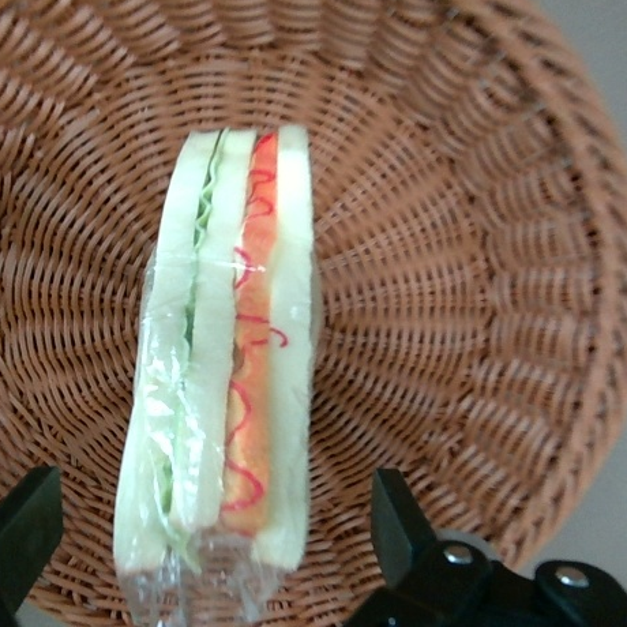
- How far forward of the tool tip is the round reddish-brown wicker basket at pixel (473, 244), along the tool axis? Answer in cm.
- 7.1 cm.
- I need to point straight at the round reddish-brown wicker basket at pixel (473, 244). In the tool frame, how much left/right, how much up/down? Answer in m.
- 0.103 m to the right, 0.068 m up.
